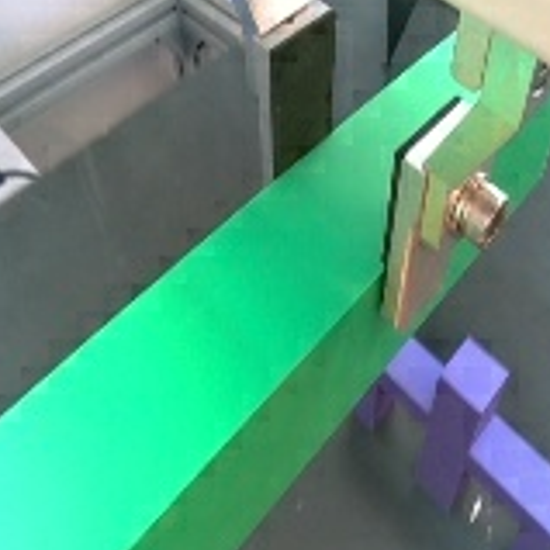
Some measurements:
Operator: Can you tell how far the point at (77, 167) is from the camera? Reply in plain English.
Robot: The depth of the point at (77, 167) is 13.0 inches.
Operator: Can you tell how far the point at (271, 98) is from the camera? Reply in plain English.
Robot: The depth of the point at (271, 98) is 5.4 inches.
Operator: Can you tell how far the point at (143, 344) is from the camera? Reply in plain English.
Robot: The depth of the point at (143, 344) is 4.7 inches.
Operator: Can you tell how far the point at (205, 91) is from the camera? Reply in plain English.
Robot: The depth of the point at (205, 91) is 14.8 inches.
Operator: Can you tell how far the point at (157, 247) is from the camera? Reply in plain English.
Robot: The depth of the point at (157, 247) is 14.1 inches.
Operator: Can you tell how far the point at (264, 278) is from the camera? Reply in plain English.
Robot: The depth of the point at (264, 278) is 5.0 inches.
